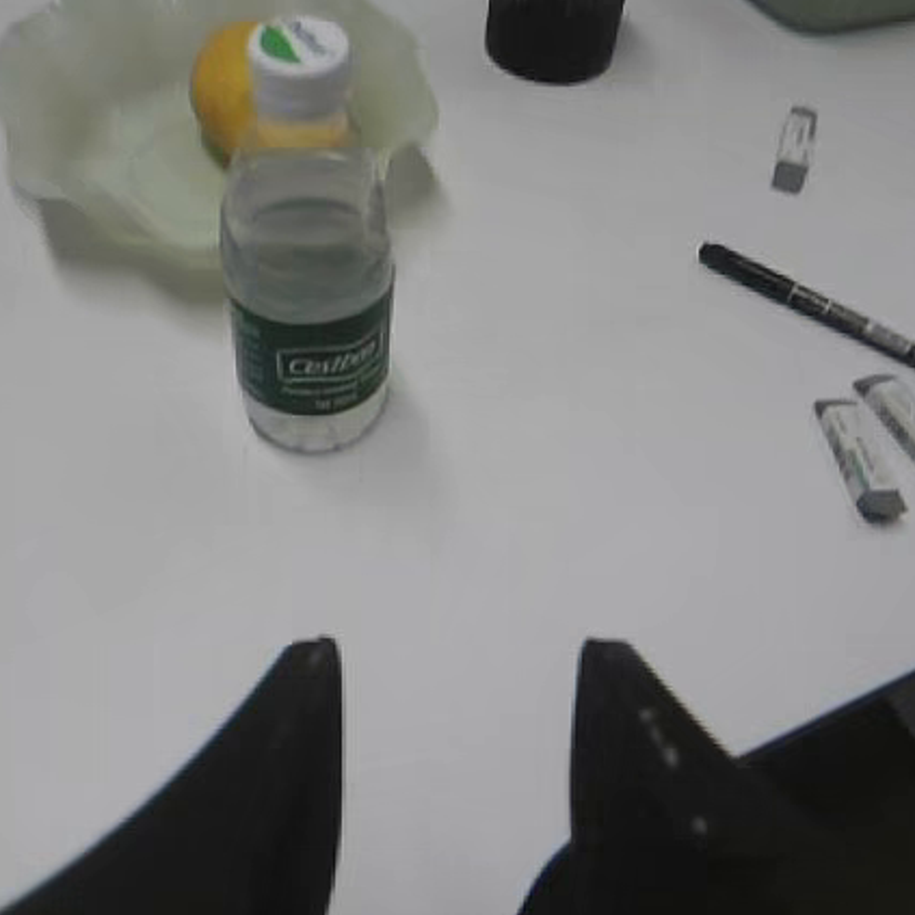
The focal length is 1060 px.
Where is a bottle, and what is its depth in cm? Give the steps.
Location: (303, 228)
Edge pixels: (222, 246), (383, 223)
Size in pixels = sqrt((383 - 222)^2 + (246 - 223)^2) = 163 px
Physical size: about 5.6 cm
Depth = focal length * physical size / size in pixels = 1060 * 5.6 / 163 = 36.4 cm
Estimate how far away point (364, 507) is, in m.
0.423
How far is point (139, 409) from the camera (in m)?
0.446
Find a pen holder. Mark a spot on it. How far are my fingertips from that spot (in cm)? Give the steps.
Where the fingertips would meet: at (450, 712), depth: about 12.0 cm
Pen holder: at (552, 1), depth: about 58.1 cm
Ahead = object depth - fingertip depth = 58.1 - 12.0 = 46.1 cm
Right of the fingertips: about 6.4 cm
Down from the fingertips: about -26.6 cm
Distance = sqrt(ahead^2 + right^2 + down^2) = sqrt(46.1^2 + 6.4^2 + (-26.6)^2) = 53.6 cm
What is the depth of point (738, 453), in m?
0.454
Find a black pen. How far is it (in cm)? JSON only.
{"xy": [717, 256], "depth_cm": 52.2}
